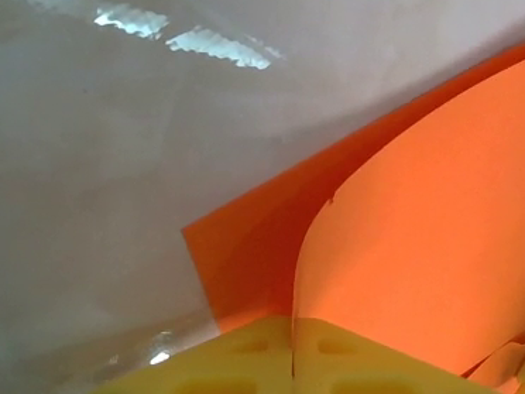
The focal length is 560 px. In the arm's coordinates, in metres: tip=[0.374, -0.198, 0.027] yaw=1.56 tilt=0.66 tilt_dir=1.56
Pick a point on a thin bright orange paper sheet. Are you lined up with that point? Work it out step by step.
Thin bright orange paper sheet: at (404, 235)
Spot straight below the gripper: (262, 311)
Error right in the image ≈ 0.033 m
Error up in the image ≈ 0.004 m
Image right, in the arm's axes = (cos(yaw), sin(yaw)) = (cos(1.56), sin(1.56)) = (0.011, 1.000)
Image up, in the arm's axes = (-sin(yaw), cos(yaw)) = (-1.000, 0.011)
Move = error right · image right + error up · image up = 0.033 · (0.011, 1.000) + 0.004 · (-1.000, 0.011) = (-0.004, 0.033) m
Goal = tip + move = (0.374, -0.198) + (-0.004, 0.033) = (0.370, -0.165) m
Distance to move = √((-0.004)² + 0.033²) = 0.033 m
Lined up (within 0.02 m)? 0.033 ≥ 0.02, so no
